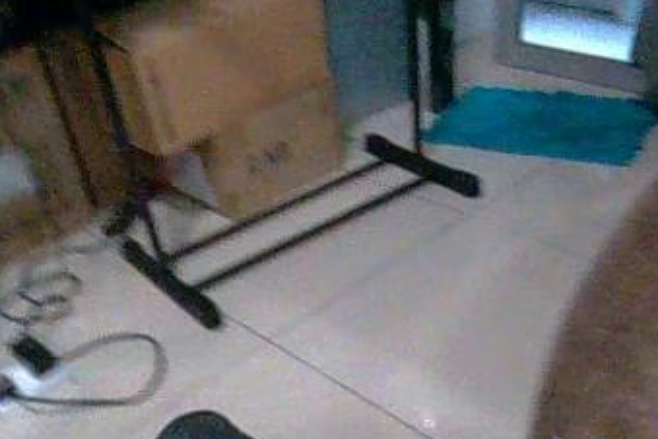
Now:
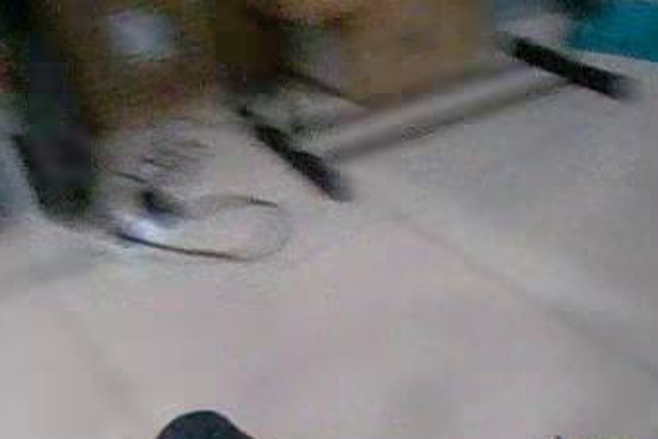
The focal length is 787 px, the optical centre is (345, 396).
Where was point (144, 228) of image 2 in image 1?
[20, 379]
